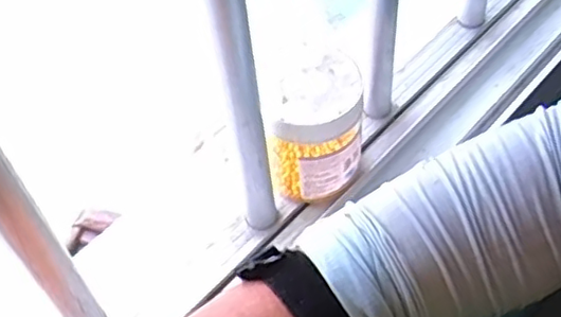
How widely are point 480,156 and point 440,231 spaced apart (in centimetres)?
3.9

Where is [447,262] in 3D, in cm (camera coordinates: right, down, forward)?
(6.9, 4.3, 28.4)

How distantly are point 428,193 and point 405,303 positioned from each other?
0.047 m

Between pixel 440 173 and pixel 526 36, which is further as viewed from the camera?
pixel 526 36

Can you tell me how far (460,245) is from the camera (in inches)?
11.20

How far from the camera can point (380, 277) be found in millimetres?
284

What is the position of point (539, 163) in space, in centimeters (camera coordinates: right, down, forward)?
(10.9, 0.2, 28.6)

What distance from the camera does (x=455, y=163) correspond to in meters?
0.300

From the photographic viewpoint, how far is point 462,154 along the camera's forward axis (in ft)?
0.991

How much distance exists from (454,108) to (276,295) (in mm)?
244

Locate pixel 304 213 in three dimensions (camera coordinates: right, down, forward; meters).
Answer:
(0.015, 0.034, 0.437)

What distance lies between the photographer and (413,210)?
11.49 inches

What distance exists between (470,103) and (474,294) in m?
0.217

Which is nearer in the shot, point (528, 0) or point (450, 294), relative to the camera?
point (450, 294)

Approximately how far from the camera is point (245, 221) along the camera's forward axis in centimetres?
43.3

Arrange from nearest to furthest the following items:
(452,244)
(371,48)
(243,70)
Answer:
(452,244) < (243,70) < (371,48)

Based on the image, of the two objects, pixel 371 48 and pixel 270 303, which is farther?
pixel 371 48

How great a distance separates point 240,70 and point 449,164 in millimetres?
104

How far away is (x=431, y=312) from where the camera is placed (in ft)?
0.952

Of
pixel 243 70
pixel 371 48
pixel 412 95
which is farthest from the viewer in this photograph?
pixel 412 95

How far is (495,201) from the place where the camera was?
285 mm

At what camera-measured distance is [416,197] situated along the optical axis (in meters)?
0.295
